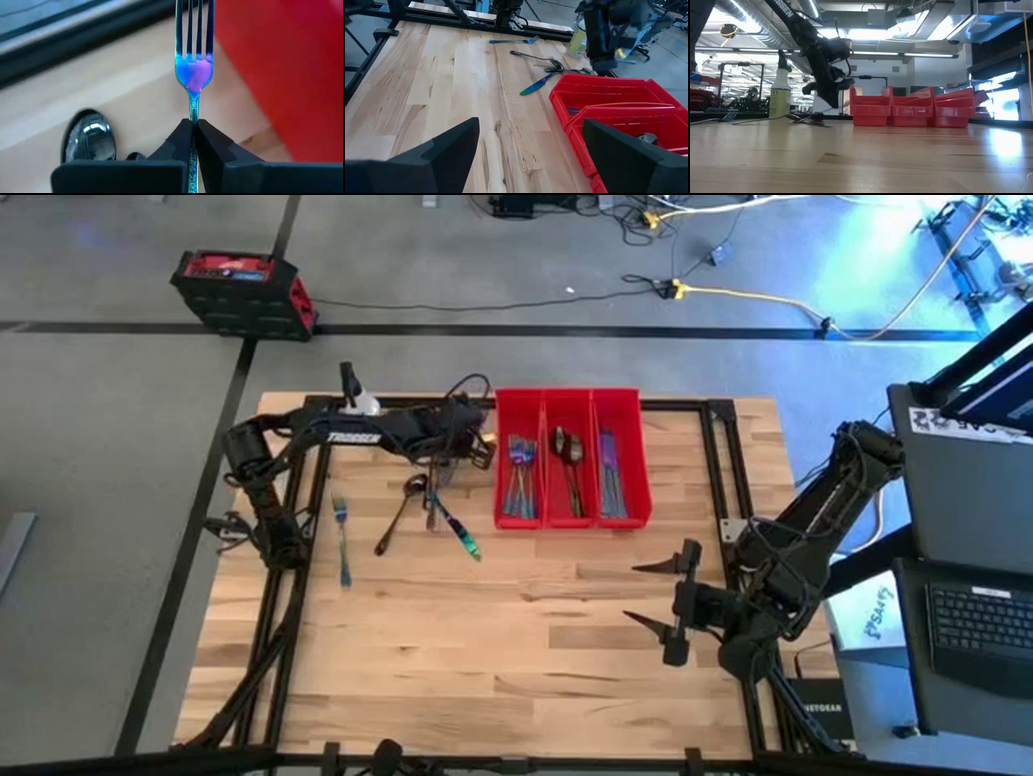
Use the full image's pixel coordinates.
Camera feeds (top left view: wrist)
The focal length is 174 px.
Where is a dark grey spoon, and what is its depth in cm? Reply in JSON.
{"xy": [89, 144], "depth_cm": 13.9}
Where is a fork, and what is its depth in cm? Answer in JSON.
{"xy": [194, 63], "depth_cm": 9.7}
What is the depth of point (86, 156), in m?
0.136
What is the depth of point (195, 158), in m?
0.089
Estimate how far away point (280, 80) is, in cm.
11.9
